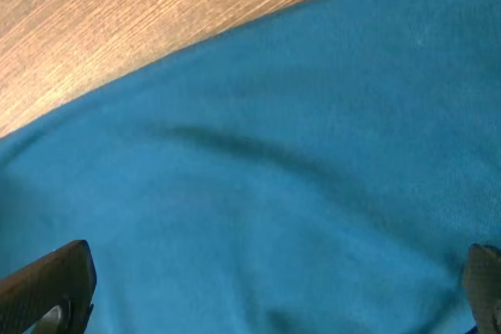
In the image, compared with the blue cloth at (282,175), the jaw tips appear lower.
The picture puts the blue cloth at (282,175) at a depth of 246 mm.
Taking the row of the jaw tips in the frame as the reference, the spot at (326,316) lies below it.
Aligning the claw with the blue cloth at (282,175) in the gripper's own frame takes 4 mm left and 64 mm down.
